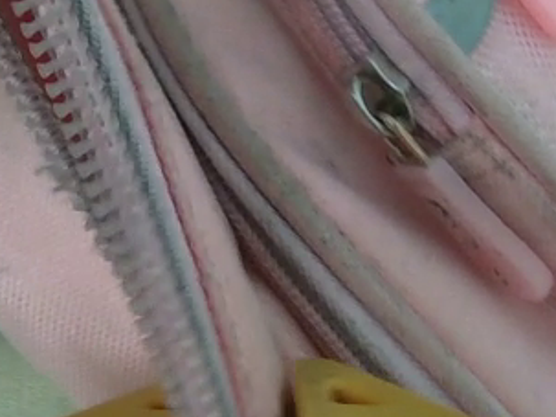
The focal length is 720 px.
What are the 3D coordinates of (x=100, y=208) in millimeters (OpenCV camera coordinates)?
(-15, 0, 59)

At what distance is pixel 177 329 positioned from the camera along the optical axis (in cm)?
6.2

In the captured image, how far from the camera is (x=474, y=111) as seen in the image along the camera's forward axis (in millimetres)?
100

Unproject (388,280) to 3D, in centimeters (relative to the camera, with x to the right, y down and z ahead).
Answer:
(1.5, 1.0, 10.3)

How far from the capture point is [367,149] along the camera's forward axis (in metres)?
0.107

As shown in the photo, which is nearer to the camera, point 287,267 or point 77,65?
point 77,65

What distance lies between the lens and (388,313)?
101mm

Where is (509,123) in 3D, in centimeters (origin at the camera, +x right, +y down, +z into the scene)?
(3.2, -1.2, 9.9)

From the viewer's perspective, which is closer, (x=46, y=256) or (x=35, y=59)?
(x=35, y=59)

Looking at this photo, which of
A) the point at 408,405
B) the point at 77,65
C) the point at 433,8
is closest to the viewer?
the point at 77,65

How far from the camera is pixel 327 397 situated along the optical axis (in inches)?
3.27

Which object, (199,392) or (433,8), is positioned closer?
(199,392)

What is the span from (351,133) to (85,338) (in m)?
0.047

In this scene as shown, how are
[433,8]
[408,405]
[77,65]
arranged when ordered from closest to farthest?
[77,65], [408,405], [433,8]

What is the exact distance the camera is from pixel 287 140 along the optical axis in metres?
0.100

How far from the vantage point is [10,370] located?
15.6 cm

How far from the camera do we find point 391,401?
0.082 meters

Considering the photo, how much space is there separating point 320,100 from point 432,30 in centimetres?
1.9

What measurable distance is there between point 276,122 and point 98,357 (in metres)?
0.039

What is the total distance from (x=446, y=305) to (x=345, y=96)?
0.034 metres

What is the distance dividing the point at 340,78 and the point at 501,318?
0.044 meters

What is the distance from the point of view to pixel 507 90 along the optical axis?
11.0 centimetres
